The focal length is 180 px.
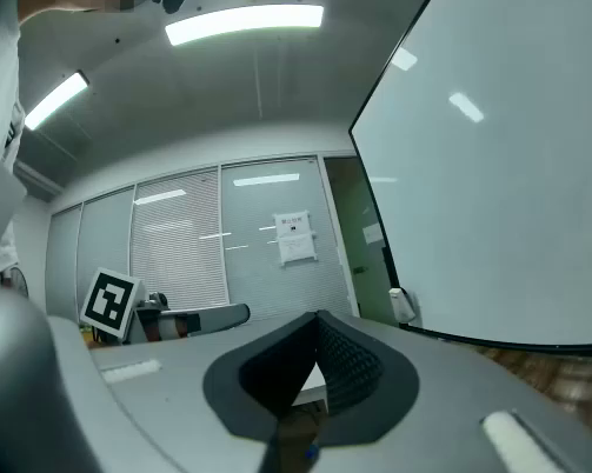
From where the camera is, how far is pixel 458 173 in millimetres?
301

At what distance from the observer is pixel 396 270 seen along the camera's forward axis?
58.8 centimetres

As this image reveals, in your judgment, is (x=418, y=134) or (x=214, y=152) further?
(x=214, y=152)

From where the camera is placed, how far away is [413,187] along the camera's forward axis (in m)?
0.45

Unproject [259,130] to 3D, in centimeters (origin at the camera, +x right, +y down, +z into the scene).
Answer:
(-46.5, -127.2, 194.5)

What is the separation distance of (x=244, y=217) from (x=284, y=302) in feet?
2.88

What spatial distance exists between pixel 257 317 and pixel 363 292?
1.06m

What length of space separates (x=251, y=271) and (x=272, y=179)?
0.94 m

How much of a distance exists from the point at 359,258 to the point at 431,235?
1409mm

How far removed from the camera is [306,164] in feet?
6.11

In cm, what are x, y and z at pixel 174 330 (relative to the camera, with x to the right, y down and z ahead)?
(-12.5, 9.4, 15.5)

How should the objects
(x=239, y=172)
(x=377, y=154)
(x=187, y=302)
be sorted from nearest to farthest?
(x=377, y=154)
(x=187, y=302)
(x=239, y=172)

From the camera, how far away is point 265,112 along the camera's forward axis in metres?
2.00

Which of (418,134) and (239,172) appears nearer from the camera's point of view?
(418,134)

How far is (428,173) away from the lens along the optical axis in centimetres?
38.7

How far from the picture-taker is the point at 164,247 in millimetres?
1614

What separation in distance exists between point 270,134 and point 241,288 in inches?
67.35

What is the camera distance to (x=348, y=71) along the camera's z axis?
5.623ft

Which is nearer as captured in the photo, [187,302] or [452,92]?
[452,92]

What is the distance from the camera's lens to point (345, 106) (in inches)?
82.67

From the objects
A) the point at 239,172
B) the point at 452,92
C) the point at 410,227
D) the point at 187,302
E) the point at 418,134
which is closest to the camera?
the point at 452,92

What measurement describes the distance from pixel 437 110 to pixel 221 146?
2120mm

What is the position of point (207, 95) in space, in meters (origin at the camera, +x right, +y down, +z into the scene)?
(-1.218, -1.820, 1.876)
